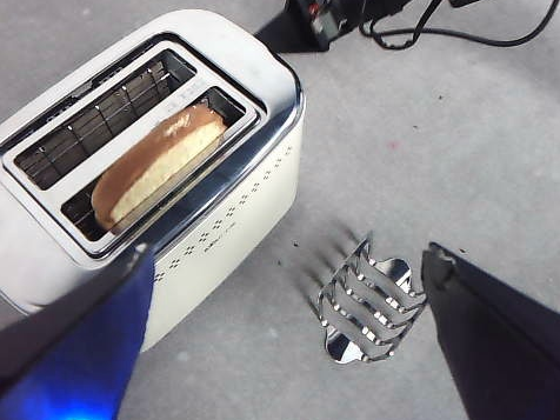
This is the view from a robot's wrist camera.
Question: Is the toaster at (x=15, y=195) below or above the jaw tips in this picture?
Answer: above

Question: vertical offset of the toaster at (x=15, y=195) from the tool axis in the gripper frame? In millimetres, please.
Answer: 76 mm down

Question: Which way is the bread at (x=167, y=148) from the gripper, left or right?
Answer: left

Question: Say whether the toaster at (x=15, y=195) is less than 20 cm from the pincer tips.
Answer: no

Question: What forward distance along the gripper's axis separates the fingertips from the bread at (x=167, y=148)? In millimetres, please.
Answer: about 191 mm

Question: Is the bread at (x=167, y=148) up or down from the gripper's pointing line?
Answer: down

